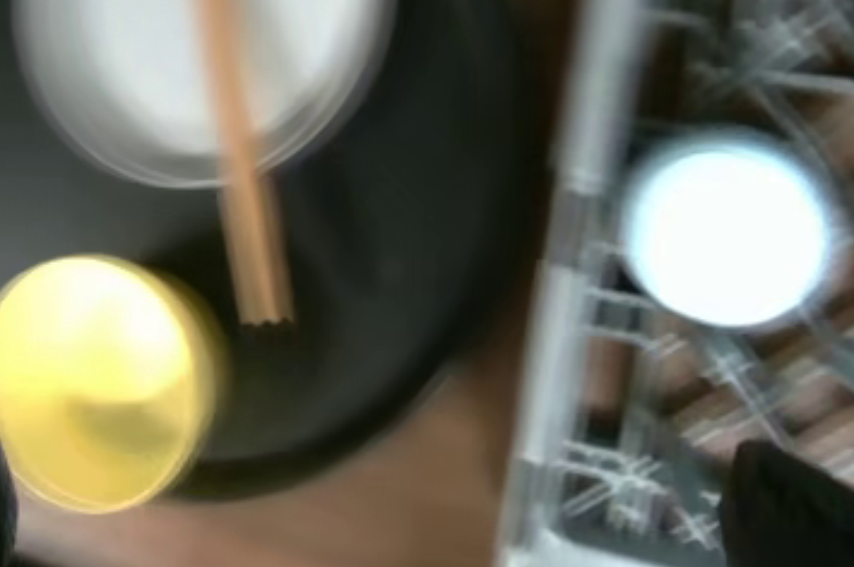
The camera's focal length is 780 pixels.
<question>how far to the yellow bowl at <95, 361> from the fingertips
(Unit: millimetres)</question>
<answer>~350 millimetres</answer>
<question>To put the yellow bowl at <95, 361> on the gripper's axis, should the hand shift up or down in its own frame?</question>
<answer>down</answer>
